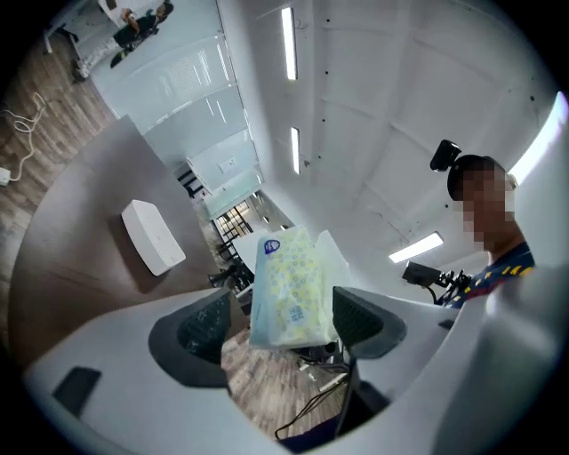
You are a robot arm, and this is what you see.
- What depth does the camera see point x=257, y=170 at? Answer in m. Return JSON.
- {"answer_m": 4.05}
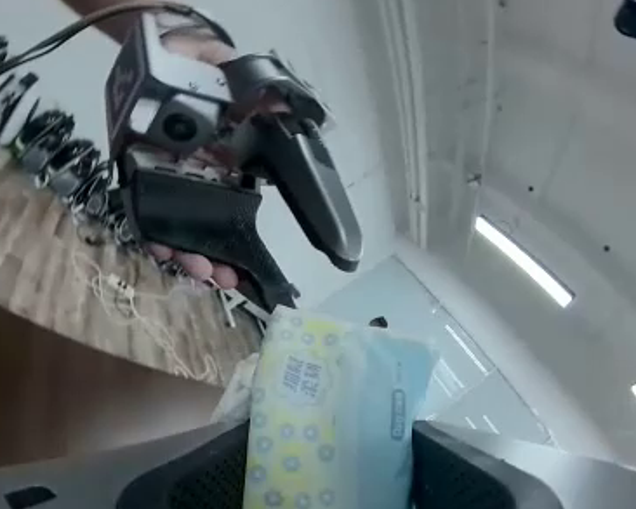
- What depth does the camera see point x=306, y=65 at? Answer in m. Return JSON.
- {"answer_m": 2.07}
